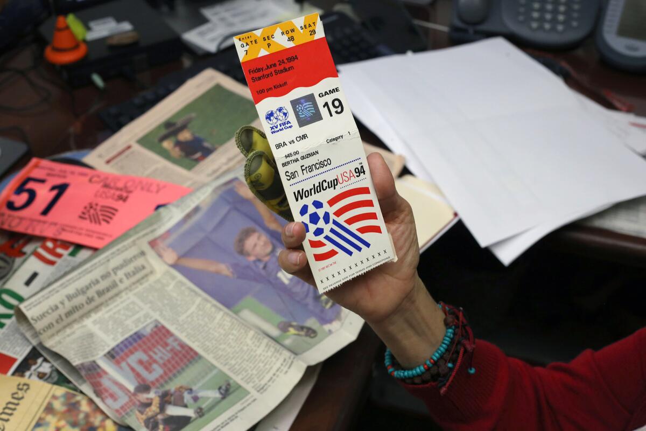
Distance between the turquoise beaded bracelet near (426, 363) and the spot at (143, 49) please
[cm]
53 centimeters
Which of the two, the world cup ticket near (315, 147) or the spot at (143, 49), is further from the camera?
The spot at (143, 49)
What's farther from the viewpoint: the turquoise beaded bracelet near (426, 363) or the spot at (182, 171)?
The spot at (182, 171)
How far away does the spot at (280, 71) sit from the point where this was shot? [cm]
60 centimeters
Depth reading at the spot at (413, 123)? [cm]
87 centimeters
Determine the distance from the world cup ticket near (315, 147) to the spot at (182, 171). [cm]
28 centimeters
